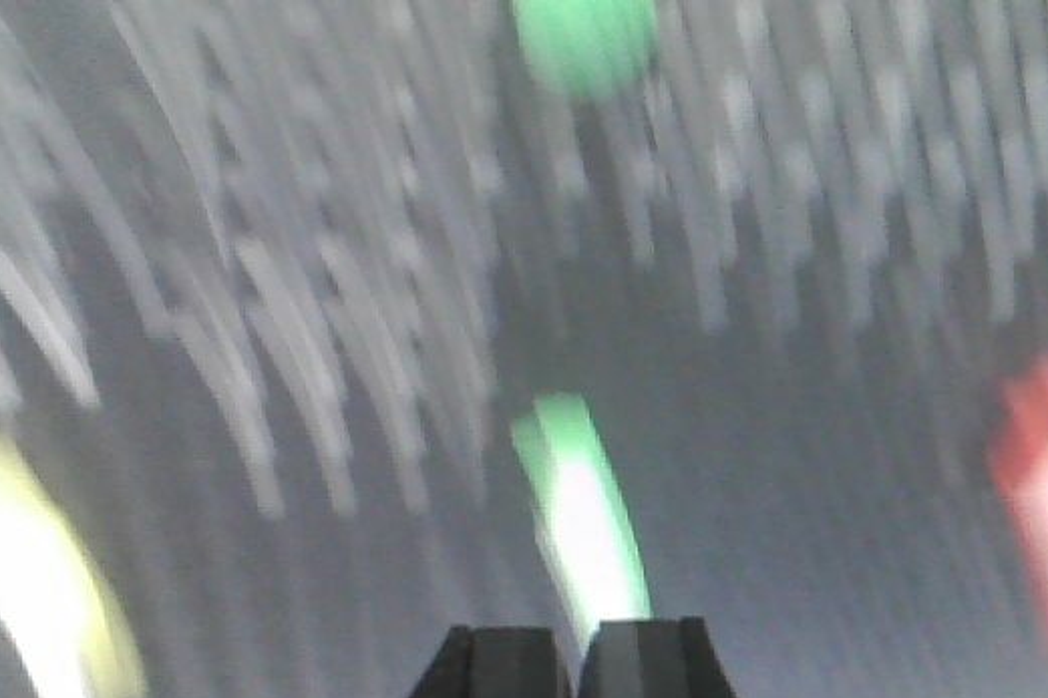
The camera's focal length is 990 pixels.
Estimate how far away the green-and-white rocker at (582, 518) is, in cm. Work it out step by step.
True size ≈ 2.6 cm
Edge pixels: (536, 534), (626, 505)
Size in the image = √((626 − 536)² + (534 − 505)²) = 95 px
Distance from the camera = focal length × true size ÷ size in the image = 990 × 2.6 ÷ 95 = 27.1 cm
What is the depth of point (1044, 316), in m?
0.255
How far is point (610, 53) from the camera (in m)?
0.196
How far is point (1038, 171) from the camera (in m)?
0.230
